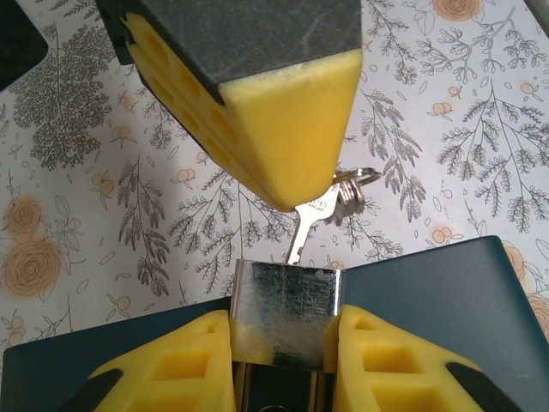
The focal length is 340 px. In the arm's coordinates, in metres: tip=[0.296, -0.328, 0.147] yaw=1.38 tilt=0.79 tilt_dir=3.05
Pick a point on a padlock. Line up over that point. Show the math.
Padlock: pixel (287, 305)
Going straight down, the gripper lands at: (283, 328)
Error right in the picture ~ 0.002 m
Error up in the picture ~ 0.006 m
Picture right, in the arm's axes = (cos(yaw), sin(yaw)) = (cos(1.38), sin(1.38)) = (0.190, 0.982)
Picture up, in the arm's axes = (-sin(yaw), cos(yaw)) = (-0.982, 0.190)
Move = error right * picture right + error up * picture up = 0.002 * (0.190, 0.982) + 0.006 * (-0.982, 0.190) = (-0.006, 0.003) m
New position = tip + move = (0.296, -0.328) + (-0.006, 0.003) = (0.290, -0.325) m
Distance to move = sqrt((-0.006)**2 + 0.003**2) = 0.007 m
Lined up before moving (within 0.02 m)? 0.007 < 0.02, so yes
